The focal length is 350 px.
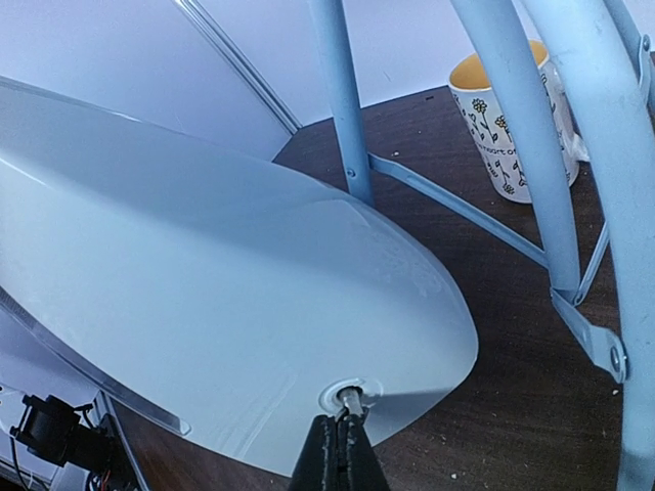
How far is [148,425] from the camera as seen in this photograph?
1.251ft

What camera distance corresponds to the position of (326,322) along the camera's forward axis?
83 mm

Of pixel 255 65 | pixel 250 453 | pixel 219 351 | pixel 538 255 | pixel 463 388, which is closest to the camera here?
pixel 219 351

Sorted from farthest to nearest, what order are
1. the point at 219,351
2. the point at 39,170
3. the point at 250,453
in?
the point at 250,453
the point at 219,351
the point at 39,170

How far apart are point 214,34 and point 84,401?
835 mm

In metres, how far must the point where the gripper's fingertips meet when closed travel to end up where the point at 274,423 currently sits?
0.020

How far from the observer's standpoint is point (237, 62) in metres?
0.708

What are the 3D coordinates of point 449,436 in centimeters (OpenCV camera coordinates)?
(7.5, 12.3, 19.0)

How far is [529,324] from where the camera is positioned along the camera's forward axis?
0.676 feet

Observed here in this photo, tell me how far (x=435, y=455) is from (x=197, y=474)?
245mm

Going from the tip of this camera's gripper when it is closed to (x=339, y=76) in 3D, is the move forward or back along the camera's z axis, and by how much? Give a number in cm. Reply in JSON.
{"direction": "forward", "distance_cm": 3.8}

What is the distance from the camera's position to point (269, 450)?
0.103 metres

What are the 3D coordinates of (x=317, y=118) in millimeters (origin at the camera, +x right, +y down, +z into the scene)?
(-34, -289, 769)

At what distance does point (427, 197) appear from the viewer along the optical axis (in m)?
0.358

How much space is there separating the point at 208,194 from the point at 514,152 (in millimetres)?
229

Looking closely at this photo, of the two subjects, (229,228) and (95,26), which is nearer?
(229,228)

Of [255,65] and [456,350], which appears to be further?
[255,65]

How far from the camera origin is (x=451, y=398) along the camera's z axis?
0.680 ft

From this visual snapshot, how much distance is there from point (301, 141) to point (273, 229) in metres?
0.666

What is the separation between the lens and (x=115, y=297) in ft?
0.236

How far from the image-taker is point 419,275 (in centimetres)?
10.2

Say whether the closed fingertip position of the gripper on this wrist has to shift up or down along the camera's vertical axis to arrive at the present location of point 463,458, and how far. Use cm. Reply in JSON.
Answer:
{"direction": "down", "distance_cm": 7.8}

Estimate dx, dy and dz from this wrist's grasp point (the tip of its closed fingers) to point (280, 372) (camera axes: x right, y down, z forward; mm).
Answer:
(-15, -20, -4)

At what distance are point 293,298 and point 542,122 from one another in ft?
0.336

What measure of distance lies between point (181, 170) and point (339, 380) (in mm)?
72

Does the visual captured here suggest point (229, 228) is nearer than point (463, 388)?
Yes

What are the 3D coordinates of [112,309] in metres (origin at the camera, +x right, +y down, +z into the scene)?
(-0.055, 0.016, 0.073)
